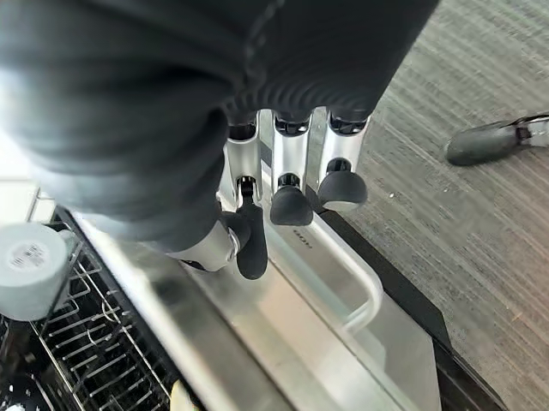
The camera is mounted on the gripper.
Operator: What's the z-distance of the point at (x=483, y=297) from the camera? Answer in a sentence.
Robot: I'd say 0.542 metres.
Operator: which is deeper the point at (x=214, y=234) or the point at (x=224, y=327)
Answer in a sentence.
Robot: The point at (x=224, y=327) lies farther out.
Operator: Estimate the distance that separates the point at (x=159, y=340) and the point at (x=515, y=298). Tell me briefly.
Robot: Just about 0.675 metres.
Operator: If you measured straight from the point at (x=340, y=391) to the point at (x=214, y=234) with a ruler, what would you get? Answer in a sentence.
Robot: They're about 0.105 metres apart.
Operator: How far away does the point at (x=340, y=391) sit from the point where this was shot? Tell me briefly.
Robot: 0.132 metres from the camera.
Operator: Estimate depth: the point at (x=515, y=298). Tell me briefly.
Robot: Maybe 0.517 metres.
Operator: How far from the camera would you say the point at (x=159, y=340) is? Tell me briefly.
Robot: Depth: 0.132 metres.
